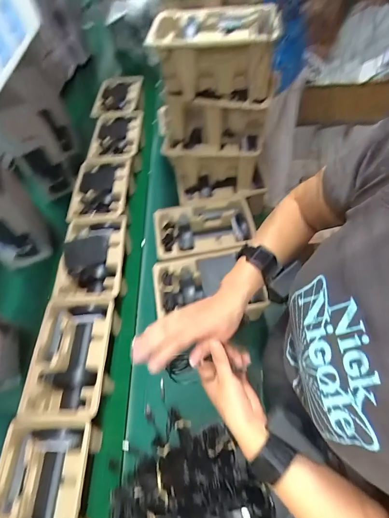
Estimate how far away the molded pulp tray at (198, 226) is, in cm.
72.3
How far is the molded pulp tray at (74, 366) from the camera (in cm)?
61.0
